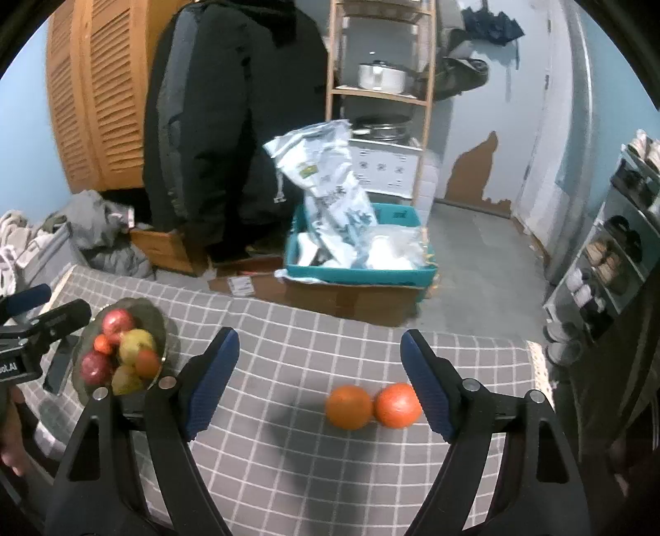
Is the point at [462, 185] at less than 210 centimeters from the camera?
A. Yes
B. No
A
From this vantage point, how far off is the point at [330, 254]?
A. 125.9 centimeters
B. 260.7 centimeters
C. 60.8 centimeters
C
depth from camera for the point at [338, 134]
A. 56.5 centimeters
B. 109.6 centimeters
A
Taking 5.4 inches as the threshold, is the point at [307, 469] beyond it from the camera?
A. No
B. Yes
B
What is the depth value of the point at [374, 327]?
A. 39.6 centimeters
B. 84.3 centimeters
A
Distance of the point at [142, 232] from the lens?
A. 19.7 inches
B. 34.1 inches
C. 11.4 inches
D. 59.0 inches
B
